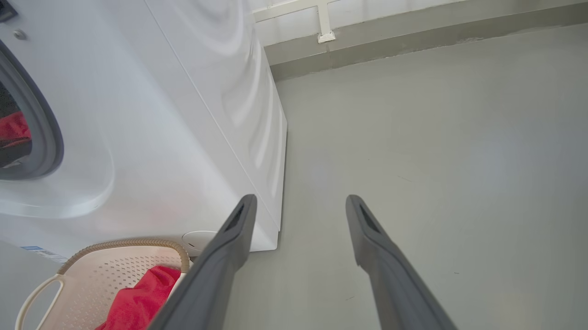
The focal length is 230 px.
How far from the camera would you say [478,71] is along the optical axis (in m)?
0.74

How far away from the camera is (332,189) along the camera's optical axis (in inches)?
22.41

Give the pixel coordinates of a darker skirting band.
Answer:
(413, 38)

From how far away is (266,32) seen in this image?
3.511 ft

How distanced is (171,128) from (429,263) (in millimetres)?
459

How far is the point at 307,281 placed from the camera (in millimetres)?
439

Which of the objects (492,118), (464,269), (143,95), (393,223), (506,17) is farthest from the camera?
(506,17)

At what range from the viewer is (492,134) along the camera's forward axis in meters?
0.56

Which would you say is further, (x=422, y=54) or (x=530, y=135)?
(x=422, y=54)

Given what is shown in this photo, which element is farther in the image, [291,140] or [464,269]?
[291,140]

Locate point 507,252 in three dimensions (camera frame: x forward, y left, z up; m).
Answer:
(0.382, -0.377, -0.121)

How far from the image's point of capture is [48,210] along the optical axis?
37.6 centimetres

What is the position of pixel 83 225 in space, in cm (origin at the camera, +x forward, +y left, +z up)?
(39.1, 37.6, -7.4)

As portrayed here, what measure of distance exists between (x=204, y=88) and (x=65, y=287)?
48.3 cm

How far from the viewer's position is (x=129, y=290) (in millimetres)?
406

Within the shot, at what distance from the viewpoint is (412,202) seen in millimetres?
492

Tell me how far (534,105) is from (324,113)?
0.59m

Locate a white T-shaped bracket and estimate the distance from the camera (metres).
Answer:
(323, 18), 0.940 metres

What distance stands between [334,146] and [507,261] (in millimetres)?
461
